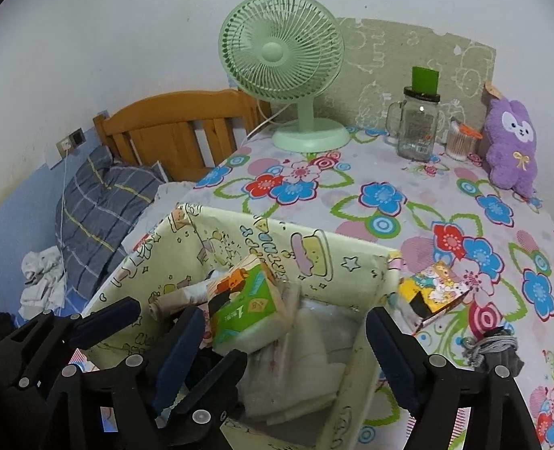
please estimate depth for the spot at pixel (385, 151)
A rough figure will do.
I'd say 463 mm.
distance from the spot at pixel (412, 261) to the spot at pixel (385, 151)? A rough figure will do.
I'd say 290 mm.
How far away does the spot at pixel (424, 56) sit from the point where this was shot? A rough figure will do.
That's 382 mm.
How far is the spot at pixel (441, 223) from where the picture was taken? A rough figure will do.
Approximately 297 mm.
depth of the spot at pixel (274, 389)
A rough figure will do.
About 142 mm.
